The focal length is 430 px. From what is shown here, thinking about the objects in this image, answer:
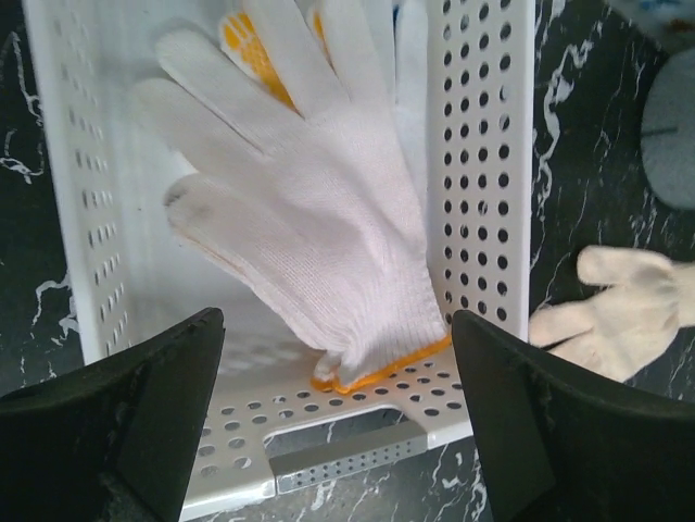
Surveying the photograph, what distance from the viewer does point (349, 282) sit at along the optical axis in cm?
21.4

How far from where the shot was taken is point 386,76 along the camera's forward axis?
247 mm

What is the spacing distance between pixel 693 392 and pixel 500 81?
0.43m

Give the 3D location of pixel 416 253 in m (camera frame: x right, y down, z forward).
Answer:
(0.045, -0.006, 0.249)

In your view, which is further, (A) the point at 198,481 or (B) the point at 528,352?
(A) the point at 198,481

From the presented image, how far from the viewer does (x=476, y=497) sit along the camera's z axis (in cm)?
35.1

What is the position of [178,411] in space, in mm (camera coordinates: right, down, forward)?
(-42, 38, 110)

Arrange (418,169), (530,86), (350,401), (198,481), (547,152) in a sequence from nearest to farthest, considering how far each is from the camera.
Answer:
(198,481), (530,86), (350,401), (418,169), (547,152)

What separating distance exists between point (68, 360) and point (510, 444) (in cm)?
22.5

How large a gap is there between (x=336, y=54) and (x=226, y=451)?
0.21 metres

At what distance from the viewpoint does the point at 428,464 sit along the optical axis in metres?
0.33

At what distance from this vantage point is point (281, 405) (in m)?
0.24

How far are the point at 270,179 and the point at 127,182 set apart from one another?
77mm

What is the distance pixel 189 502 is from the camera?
0.17 meters

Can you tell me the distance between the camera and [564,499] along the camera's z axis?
0.250 ft

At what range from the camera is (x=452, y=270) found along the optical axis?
0.27 m

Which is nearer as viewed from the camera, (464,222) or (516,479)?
(516,479)
